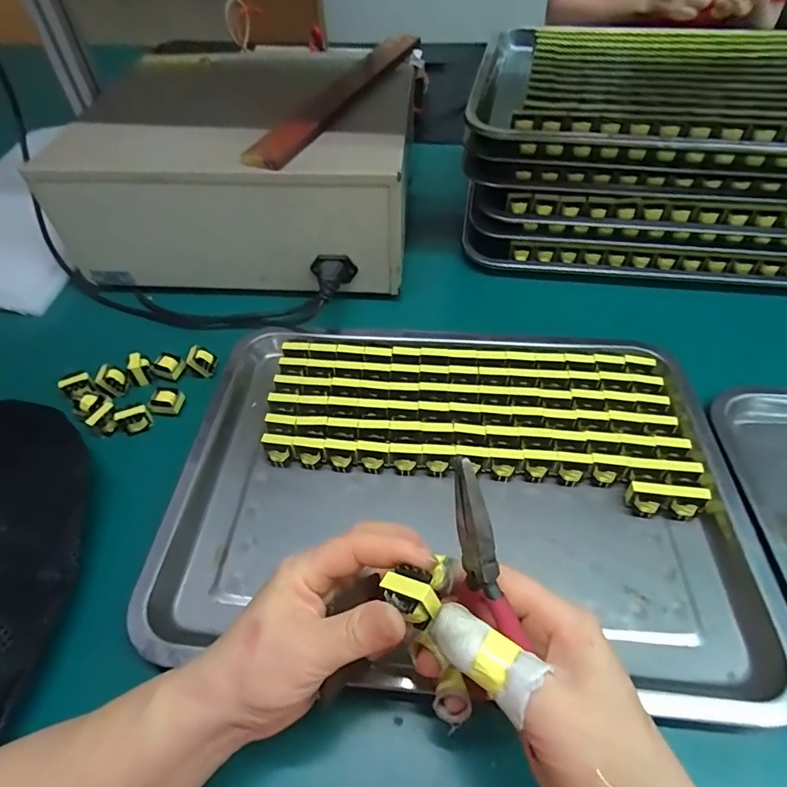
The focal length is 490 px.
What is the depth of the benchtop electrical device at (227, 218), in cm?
53.7
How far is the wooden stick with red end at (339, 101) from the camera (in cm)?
49.7
